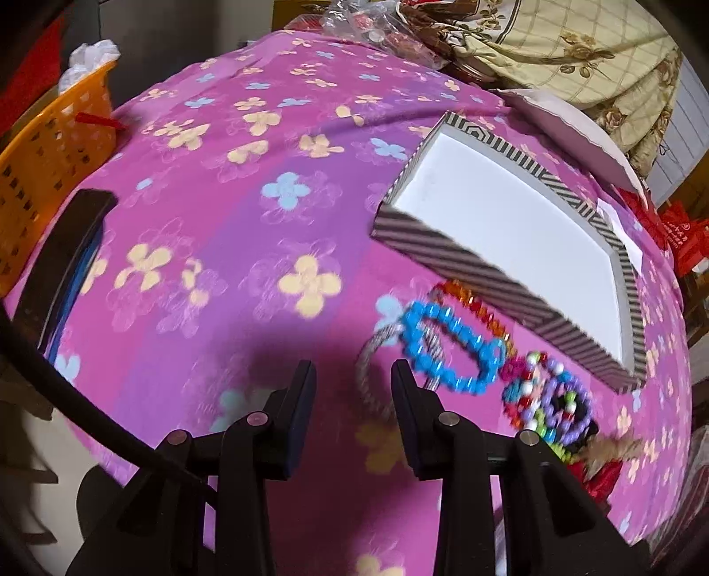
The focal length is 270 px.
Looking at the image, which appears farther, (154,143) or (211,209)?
(154,143)

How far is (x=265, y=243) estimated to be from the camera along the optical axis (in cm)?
17.9

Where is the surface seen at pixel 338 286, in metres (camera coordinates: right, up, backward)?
(-0.010, 0.007, -0.175)

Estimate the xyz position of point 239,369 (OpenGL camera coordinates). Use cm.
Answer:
(-6.5, -4.1, -14.1)

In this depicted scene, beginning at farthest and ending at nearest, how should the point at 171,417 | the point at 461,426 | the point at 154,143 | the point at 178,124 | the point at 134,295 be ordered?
the point at 178,124 > the point at 154,143 > the point at 134,295 > the point at 171,417 > the point at 461,426

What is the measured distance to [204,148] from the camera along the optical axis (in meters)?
0.21

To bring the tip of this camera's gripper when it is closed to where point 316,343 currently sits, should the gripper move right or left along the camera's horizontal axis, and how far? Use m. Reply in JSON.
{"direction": "left", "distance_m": 0.022}

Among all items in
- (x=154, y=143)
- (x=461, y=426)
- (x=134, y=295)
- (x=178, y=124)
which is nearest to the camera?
(x=461, y=426)

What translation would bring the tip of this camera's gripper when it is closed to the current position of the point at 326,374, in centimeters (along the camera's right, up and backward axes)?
(-1.6, -0.9, -1.9)

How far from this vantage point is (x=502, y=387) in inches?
6.49

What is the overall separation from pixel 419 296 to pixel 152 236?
8.12 inches

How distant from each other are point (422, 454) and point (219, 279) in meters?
0.15

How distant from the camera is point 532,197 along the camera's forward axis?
278mm

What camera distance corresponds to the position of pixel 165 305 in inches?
5.77

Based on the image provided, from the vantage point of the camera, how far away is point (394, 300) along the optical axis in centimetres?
17.8

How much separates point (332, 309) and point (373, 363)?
0.136 ft

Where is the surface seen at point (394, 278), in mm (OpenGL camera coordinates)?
(27, 13, -186)

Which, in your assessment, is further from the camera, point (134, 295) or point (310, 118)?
point (310, 118)

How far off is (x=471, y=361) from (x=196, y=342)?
176 millimetres

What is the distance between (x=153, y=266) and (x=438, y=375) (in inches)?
8.05

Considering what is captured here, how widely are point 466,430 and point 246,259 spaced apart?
16.1cm

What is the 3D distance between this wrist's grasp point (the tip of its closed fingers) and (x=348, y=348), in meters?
0.03

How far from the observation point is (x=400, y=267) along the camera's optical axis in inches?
7.49

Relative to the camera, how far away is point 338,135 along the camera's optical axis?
0.25m

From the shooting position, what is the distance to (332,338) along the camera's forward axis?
0.16 m

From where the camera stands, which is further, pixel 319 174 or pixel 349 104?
pixel 349 104

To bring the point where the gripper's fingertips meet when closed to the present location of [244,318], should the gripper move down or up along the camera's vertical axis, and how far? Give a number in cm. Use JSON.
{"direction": "up", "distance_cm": 2.2}
